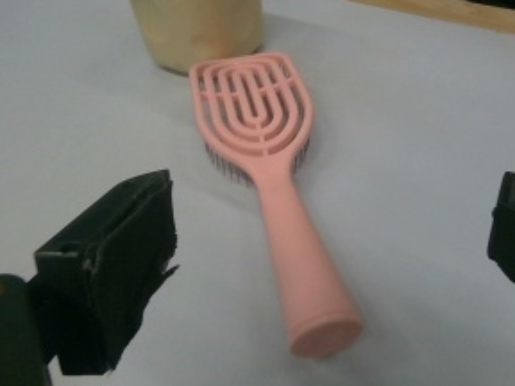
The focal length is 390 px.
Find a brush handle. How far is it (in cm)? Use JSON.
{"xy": [322, 320], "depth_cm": 14.5}
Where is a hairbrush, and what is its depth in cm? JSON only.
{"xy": [253, 102], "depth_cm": 25.2}
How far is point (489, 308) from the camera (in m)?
0.18
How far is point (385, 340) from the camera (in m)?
0.17
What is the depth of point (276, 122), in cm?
23.6
